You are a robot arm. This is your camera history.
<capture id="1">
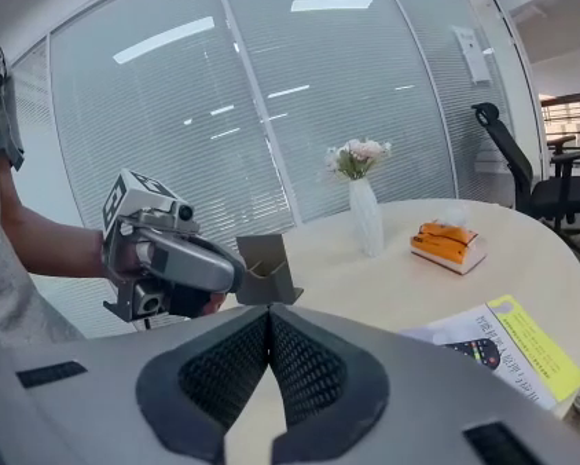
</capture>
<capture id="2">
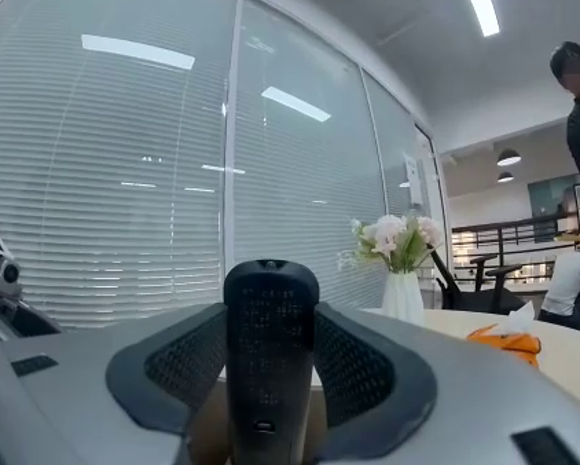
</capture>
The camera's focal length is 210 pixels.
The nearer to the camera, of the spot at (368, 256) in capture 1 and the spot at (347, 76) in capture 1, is the spot at (368, 256) in capture 1.
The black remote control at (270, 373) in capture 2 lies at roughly 99mm from the camera.
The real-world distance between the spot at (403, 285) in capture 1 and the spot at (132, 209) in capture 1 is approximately 474mm.
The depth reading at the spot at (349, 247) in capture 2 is 1071mm.
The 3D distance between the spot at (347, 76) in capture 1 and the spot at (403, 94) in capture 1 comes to 372mm.
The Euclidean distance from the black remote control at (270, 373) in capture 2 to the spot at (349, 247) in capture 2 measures 1022mm.
